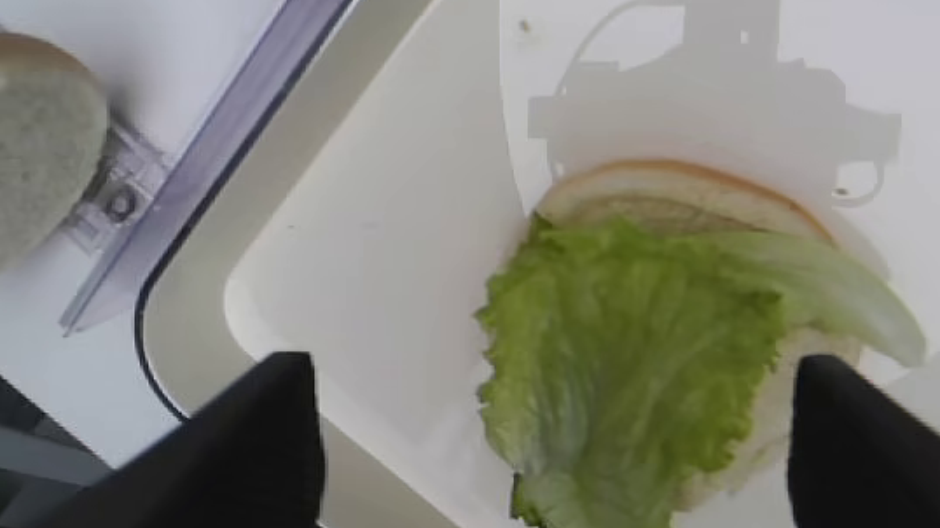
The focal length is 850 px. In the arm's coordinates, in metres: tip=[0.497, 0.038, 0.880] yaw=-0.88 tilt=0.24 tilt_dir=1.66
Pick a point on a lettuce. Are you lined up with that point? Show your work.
Lettuce: pixel (629, 376)
Where the gripper would land: (612, 270)
Offset right in the image ≈ 0.004 m
Offset up in the image ≈ -0.023 m
Image right, in the arm's axes = (cos(yaw), sin(yaw)) = (cos(-0.88), sin(-0.88)) = (0.637, -0.771)
Image up, in the arm's axes = (-sin(yaw), cos(yaw)) = (0.771, 0.637)
Move = offset right × image right + offset up × image up = 0.004 × (0.637, -0.771) + (-0.023) × (0.771, 0.637) = (-0.015, -0.018) m
New position = tip + move = (0.497, 0.038) + (-0.015, -0.018) = (0.482, 0.020) m
Length of the move = √((-0.015)² + (-0.018)²) = 0.023 m
Lined up (within 0.02 m)? 0.023 ≥ 0.02, so no
